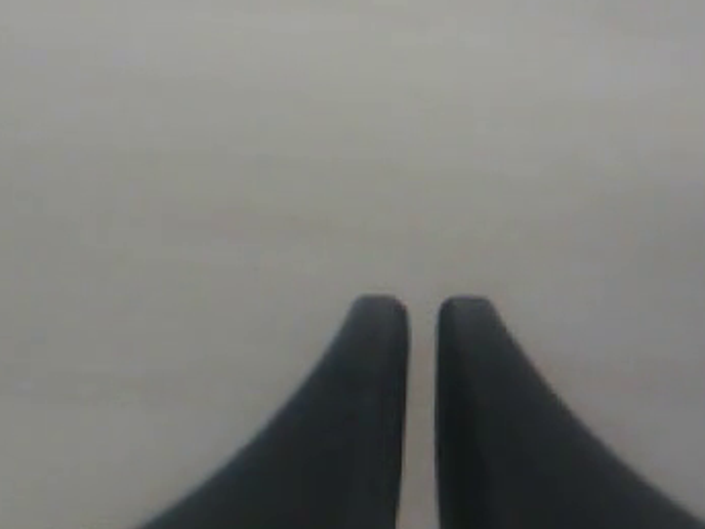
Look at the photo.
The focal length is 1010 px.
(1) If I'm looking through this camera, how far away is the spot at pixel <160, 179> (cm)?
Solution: 47.2 centimeters
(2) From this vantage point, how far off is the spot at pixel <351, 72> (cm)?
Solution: 54.2 centimeters
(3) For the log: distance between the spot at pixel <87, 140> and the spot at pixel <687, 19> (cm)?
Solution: 35.2 centimeters
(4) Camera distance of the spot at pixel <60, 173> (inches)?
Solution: 18.8 inches
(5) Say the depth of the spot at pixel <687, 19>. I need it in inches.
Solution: 23.0 inches
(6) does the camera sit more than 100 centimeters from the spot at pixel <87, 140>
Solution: no
